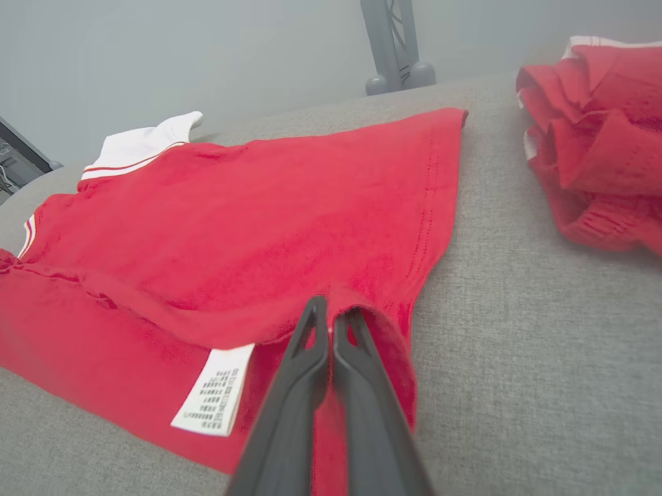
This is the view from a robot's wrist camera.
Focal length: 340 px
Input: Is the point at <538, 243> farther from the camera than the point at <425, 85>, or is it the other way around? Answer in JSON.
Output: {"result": "point at <425, 85>"}
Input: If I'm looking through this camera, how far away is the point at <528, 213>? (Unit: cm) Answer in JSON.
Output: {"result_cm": 17.5}
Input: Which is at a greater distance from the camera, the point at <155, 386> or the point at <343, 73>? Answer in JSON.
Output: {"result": "point at <343, 73>"}
